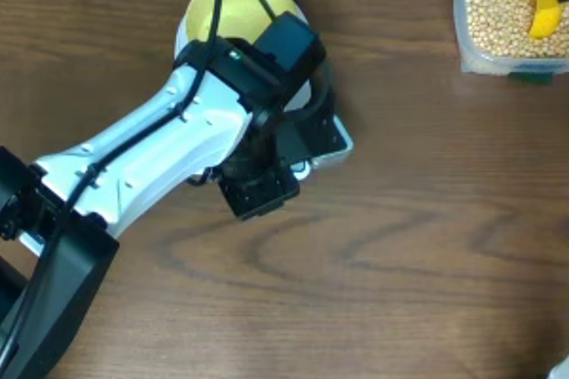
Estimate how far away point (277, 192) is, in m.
0.775
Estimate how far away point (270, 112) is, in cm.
63.3
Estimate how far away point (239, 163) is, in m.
0.737
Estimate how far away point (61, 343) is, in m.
0.504
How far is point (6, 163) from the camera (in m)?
0.479
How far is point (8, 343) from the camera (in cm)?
47.3
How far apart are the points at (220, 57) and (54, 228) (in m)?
0.205
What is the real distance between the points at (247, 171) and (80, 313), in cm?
28.7
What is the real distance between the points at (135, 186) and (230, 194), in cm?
28.5
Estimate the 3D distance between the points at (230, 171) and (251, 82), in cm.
14.6
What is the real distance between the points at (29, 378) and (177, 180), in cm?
16.1
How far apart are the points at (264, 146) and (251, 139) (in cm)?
8.9
